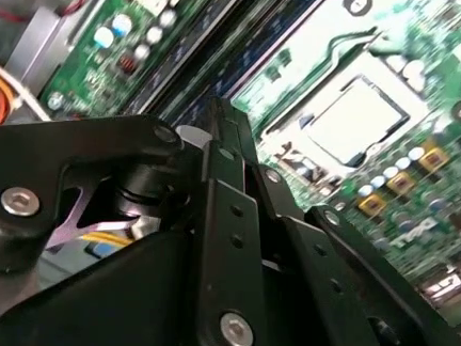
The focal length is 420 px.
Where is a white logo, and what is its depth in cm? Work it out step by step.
Location: (428, 224)
Edges: (394, 246), (433, 220)
Apparent size = sqrt((433 - 394)^2 + (246 - 220)^2) = 47 px
Physical size: about 2.5 cm
Distance from the camera = focal length * physical size / apparent size = 420 * 2.5 / 47 = 22.3 cm
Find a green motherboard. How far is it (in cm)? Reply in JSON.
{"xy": [390, 109], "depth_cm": 18.9}
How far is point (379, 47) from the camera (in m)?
0.18
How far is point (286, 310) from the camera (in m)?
0.08
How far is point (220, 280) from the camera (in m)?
0.07
